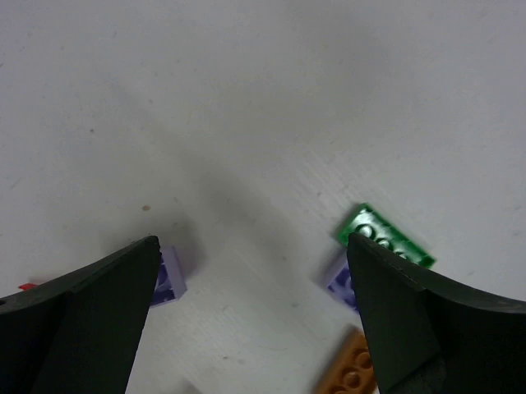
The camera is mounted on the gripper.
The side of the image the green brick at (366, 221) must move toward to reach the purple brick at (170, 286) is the left.
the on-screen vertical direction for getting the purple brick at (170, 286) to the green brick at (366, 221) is up
